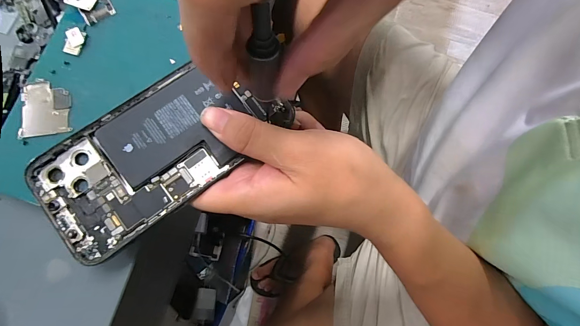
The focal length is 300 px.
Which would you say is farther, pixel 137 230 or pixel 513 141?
pixel 513 141

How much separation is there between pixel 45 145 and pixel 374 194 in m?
0.212

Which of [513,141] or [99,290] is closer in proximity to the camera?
[99,290]

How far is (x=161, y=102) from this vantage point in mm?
200

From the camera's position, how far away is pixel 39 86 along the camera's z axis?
0.203 m

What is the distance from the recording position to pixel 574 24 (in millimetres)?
201

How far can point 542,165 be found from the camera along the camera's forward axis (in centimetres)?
21.4

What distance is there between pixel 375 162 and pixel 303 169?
46 millimetres

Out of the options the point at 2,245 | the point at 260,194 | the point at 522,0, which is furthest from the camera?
the point at 522,0

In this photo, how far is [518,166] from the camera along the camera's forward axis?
235 mm

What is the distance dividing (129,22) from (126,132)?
0.084 metres

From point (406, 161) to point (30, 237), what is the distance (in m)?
0.476

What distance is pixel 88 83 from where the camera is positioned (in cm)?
20.6

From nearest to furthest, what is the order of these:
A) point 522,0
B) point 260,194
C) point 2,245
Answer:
point 260,194 < point 2,245 < point 522,0

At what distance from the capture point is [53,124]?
0.199m

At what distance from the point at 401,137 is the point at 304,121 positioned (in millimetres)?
324

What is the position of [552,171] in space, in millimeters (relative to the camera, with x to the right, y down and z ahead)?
(180, 6, 206)

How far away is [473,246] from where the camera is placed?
0.265 meters

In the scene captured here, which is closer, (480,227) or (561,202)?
(561,202)

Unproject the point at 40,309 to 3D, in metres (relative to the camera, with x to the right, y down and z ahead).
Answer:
(-0.163, 0.096, 0.197)

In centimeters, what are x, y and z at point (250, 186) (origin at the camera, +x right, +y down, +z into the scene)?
(-2.3, 1.4, 18.0)

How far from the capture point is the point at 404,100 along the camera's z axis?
477mm

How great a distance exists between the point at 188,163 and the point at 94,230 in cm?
6.9
